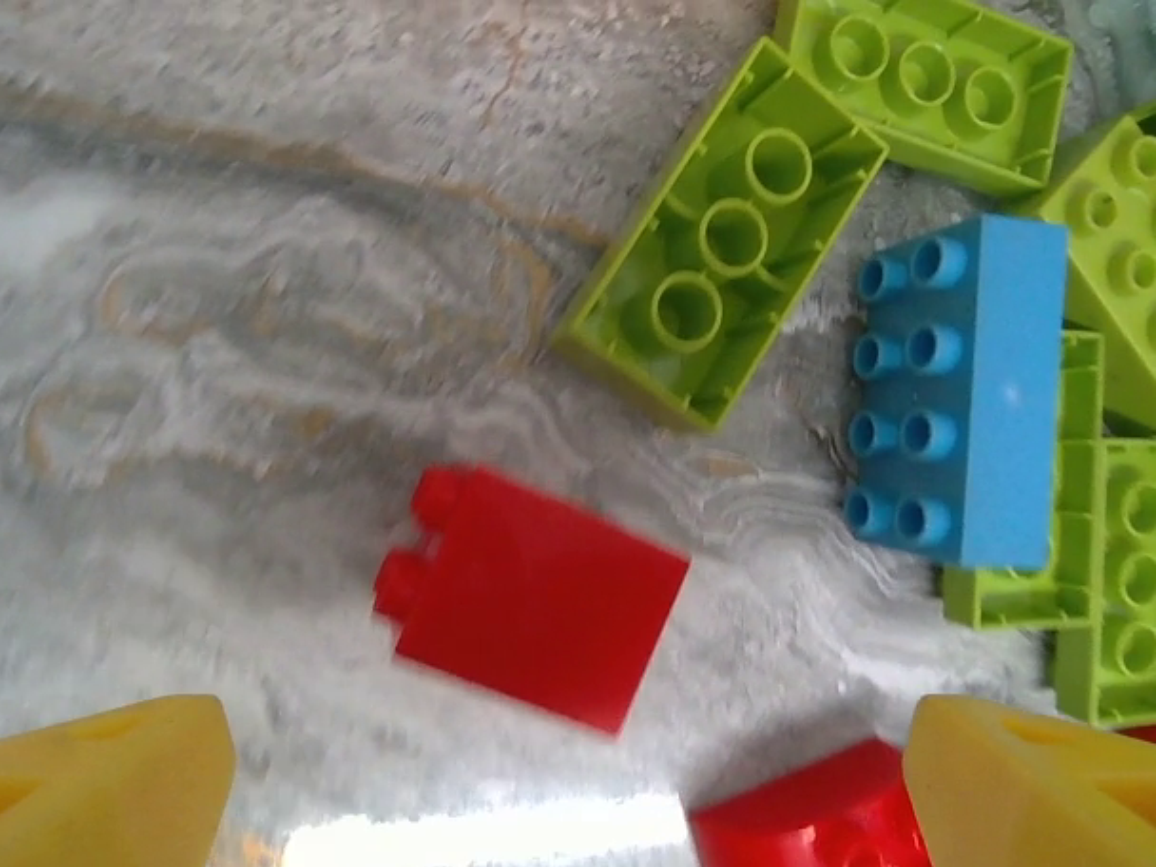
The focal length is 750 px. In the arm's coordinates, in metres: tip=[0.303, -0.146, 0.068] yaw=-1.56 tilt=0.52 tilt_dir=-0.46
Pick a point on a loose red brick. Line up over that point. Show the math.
Loose red brick: pixel (533, 594)
Spot straight below the gripper: (529, 686)
Offset right in the image ≈ 0.000 m
Offset up in the image ≈ 0.014 m
Image right, in the arm's axes = (cos(yaw), sin(yaw)) = (cos(-1.56), sin(-1.56)) = (0.011, -1.000)
Image up, in the arm's axes = (-sin(yaw), cos(yaw)) = (1.000, 0.011)
Move = offset right × image right + offset up × image up = 0.000 × (0.011, -1.000) + 0.014 × (1.000, 0.011) = (0.014, 0.000) m
New position = tip + move = (0.303, -0.146) + (0.014, 0.000) = (0.317, -0.146) m
Length of the move = √(0.014² + 0.000²) = 0.014 m
Lined up to begin with (within 0.02 m)? 0.014 < 0.02, so yes
